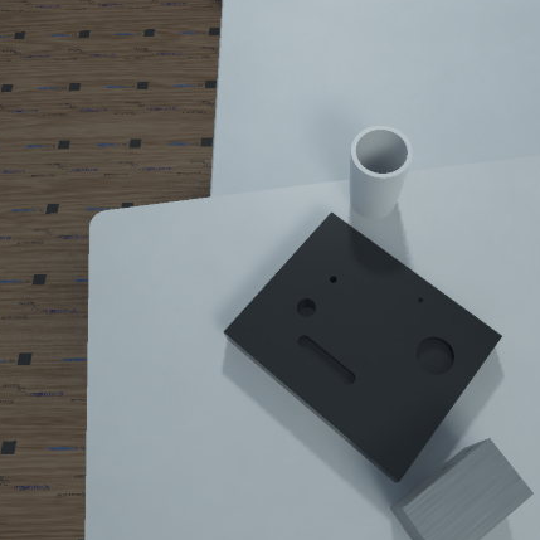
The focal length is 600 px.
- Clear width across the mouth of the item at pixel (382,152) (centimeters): 5
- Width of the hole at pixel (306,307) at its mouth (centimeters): 2
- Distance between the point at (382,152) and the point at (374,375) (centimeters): 22
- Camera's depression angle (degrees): 69
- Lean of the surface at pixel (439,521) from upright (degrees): 90
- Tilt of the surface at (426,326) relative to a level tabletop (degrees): 0
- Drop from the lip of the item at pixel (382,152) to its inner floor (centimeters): 9
